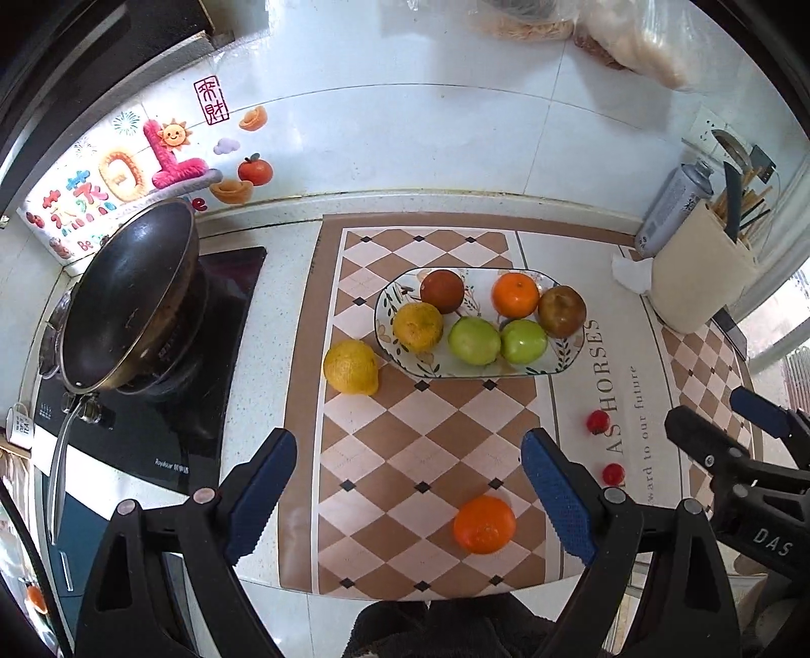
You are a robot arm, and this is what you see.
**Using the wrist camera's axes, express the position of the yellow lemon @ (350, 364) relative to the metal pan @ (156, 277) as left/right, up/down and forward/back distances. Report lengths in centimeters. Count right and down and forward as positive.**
34.8, 12.9, -5.1

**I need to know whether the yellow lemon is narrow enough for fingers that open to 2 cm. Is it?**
No

